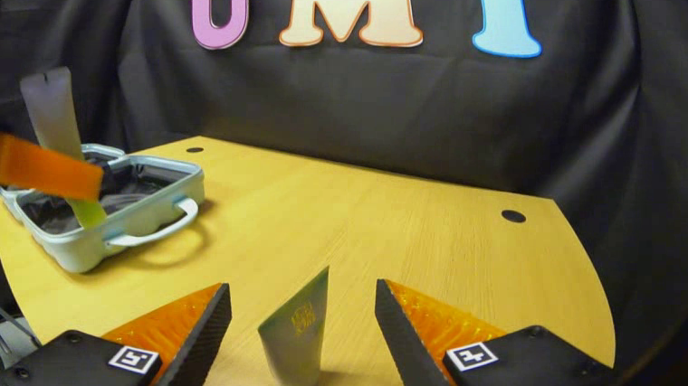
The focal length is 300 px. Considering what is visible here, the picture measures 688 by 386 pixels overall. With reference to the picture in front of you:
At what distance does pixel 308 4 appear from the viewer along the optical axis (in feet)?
2.005

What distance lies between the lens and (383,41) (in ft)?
2.018

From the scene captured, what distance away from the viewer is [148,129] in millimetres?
929

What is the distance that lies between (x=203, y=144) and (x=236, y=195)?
16.81 inches

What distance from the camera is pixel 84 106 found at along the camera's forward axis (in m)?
0.715

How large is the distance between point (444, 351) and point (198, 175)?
0.478 m

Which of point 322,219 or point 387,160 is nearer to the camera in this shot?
point 322,219

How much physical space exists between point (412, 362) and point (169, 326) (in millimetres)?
100

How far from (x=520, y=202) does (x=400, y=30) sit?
55.2 centimetres

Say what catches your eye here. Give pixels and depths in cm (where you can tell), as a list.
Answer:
- green-and-white tube (295, 337)
- wooden table (377, 225): 49.6 cm
- suitcase (87, 252): 25.5 cm
- grey tube (48, 108)

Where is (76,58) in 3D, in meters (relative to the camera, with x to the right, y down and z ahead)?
(-0.985, -0.542, 0.605)

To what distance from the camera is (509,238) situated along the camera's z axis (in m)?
0.464

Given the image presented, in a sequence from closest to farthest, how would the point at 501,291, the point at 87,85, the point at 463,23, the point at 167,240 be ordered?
the point at 501,291 → the point at 167,240 → the point at 463,23 → the point at 87,85

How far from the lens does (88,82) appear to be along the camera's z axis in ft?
2.282

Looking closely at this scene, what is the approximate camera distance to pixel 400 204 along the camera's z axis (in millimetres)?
575

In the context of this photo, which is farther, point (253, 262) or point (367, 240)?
point (367, 240)

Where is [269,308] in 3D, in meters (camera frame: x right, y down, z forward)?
(-0.080, 0.154, 0.302)

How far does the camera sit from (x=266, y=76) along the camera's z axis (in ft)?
2.400
